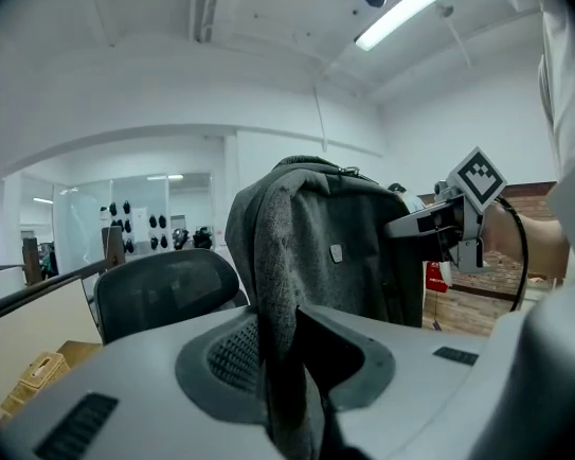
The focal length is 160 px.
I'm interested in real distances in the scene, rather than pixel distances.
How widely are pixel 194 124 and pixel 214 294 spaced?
5.105 feet

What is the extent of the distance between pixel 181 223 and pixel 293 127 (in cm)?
583.3

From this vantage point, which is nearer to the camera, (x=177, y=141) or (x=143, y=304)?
(x=143, y=304)

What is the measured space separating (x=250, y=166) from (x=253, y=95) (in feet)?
2.74

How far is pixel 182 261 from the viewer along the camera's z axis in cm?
31.6

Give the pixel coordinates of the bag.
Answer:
(346,254)

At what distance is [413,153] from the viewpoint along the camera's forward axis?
199.5 centimetres

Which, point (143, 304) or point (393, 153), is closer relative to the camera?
point (143, 304)

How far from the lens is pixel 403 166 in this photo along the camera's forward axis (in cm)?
219.5

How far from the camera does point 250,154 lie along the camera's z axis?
1.47 m

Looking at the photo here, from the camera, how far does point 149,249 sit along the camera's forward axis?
8.481ft

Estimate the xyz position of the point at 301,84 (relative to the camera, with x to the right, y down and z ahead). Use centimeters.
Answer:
(19.9, -188.8, 163.7)

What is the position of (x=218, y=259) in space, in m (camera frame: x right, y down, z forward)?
(-0.178, 0.077, 0.392)

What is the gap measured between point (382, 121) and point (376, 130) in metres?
0.34

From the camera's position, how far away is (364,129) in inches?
83.59

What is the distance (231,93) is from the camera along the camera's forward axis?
4.240ft

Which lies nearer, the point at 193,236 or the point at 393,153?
the point at 393,153

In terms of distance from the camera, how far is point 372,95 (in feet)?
6.68
